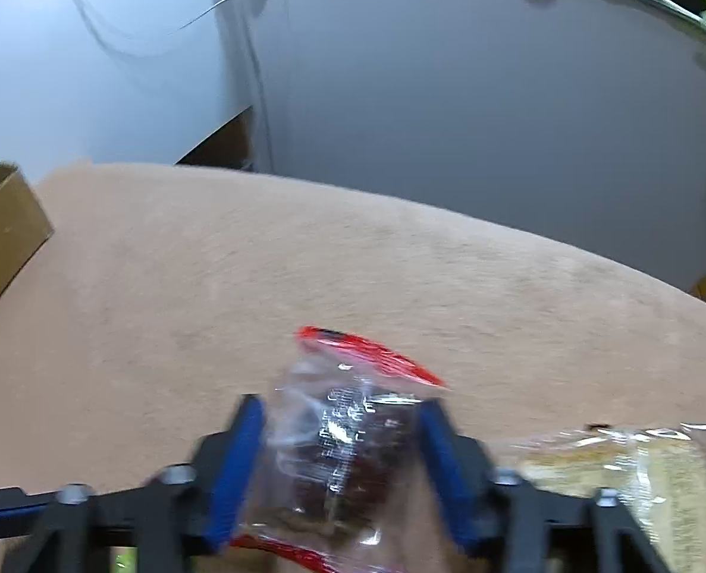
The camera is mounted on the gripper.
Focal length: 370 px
Relative to the camera, the spot at pixel <395, 105> sits at a depth of 55 cm.
Between the spot at pixel <269, 317> and the spot at pixel <310, 416>, the distance is 6 cm.
The photo places the spot at pixel <269, 317> at a depth of 15 cm.
Of the two, the spot at pixel <310, 416> and the spot at pixel <517, 141>, the one nearest the camera is the spot at pixel <310, 416>.
In this image, the depth of the spot at pixel <173, 21> is roughly 40 cm.
